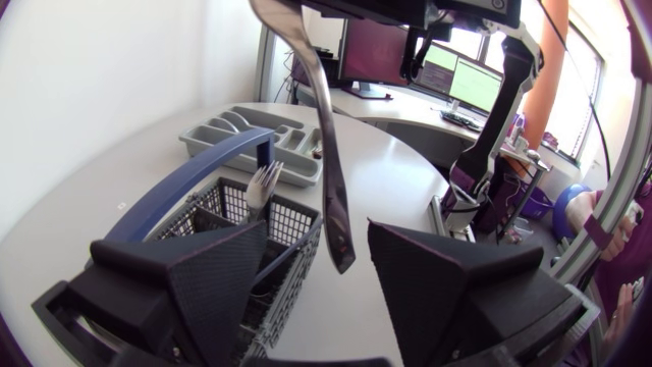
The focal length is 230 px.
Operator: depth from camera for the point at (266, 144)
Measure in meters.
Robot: 0.230 meters
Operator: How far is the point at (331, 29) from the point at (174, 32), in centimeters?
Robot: 166.8 centimeters
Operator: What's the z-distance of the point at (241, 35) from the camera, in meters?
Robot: 1.010 meters
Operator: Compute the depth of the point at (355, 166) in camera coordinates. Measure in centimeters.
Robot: 62.0 centimeters
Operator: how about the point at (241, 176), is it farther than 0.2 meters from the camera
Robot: Yes
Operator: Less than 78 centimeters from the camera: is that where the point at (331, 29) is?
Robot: No
